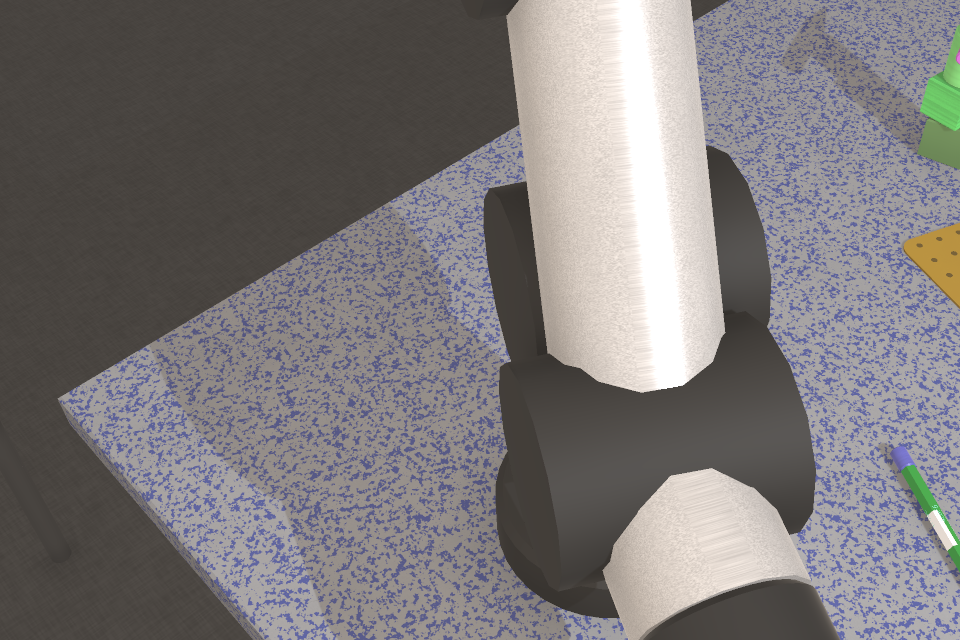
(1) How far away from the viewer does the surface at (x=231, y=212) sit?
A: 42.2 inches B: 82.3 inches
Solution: B: 82.3 inches
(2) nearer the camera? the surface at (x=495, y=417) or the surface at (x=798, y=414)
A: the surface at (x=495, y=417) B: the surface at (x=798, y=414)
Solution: B: the surface at (x=798, y=414)
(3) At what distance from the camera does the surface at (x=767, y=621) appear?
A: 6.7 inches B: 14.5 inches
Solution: B: 14.5 inches
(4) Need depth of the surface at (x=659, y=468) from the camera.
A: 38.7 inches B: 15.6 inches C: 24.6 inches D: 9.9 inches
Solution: B: 15.6 inches
